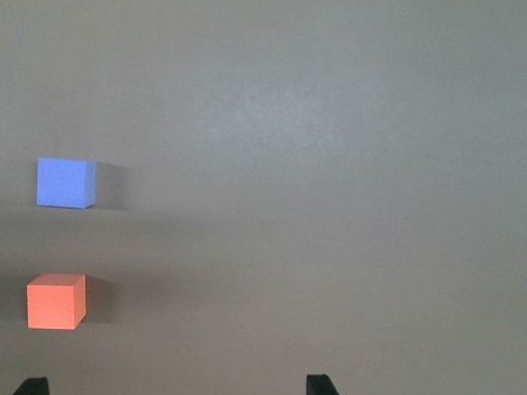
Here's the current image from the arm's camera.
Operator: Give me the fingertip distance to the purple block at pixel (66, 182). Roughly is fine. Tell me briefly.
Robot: approx 433 mm
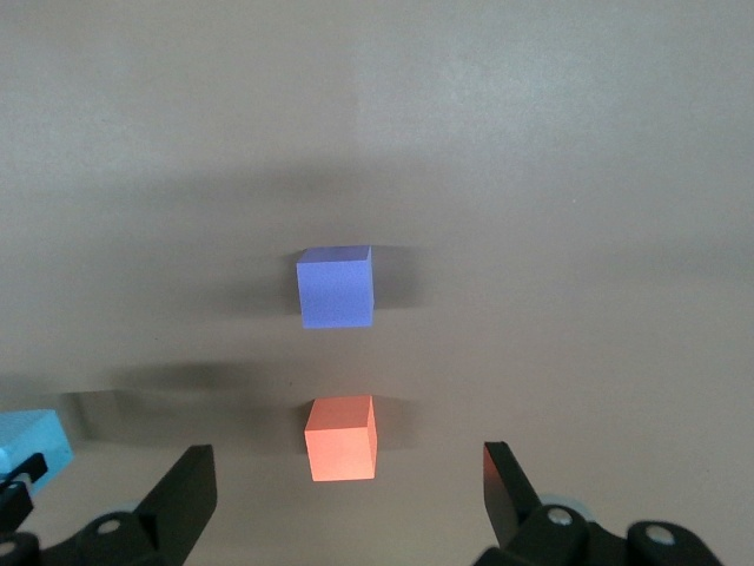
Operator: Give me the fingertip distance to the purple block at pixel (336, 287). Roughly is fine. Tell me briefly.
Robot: approx 235 mm
